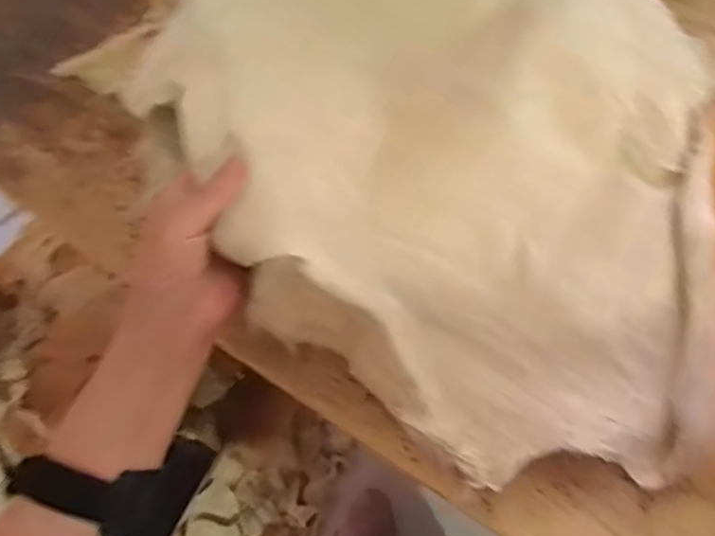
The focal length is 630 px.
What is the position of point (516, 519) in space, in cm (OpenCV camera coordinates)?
(10.9, 16.6, 43.4)

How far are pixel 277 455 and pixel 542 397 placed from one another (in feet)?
3.045

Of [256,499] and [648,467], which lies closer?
[648,467]

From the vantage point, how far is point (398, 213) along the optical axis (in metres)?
0.467

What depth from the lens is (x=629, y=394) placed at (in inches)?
16.83

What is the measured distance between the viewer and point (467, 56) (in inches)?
18.41

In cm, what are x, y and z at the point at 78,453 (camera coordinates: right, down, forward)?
(-14.8, 9.8, 39.8)

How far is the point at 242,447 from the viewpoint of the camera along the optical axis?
50.93 inches

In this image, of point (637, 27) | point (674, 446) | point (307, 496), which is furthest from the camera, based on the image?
point (307, 496)

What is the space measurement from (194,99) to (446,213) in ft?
0.649

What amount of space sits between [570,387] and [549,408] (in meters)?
0.021

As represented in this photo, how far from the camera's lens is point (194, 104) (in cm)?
45.7

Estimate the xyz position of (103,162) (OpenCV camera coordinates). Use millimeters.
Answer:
(-207, -92, 564)

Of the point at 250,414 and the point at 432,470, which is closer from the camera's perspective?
the point at 432,470

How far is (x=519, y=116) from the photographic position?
0.465 metres

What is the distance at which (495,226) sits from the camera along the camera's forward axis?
18.44 inches

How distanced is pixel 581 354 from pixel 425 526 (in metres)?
0.864

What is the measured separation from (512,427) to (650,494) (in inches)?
3.94

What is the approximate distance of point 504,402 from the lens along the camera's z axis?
1.464 feet

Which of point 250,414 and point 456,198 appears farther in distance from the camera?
point 250,414

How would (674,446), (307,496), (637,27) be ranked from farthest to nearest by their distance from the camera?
(307,496) → (637,27) → (674,446)

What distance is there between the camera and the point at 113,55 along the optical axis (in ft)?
1.802

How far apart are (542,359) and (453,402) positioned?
0.230 ft
